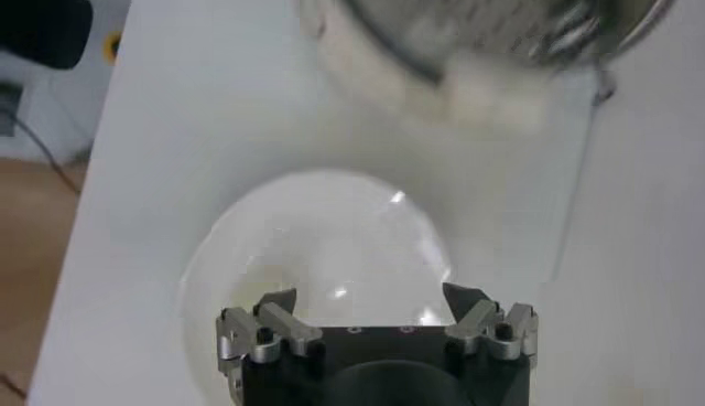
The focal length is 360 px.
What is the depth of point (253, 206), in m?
0.383
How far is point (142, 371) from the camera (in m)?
0.377
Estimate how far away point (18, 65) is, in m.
0.751
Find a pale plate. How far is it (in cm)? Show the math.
Pixel: (320, 254)
Edge pixels: (180, 288), (437, 236)
Apparent size = √((437 − 180)² + (288 − 236)²) = 262 px
Actual size ≈ 28.8 cm
Distance = focal length × actual size / apparent size = 360 × 28.8 / 262 = 39.6 cm
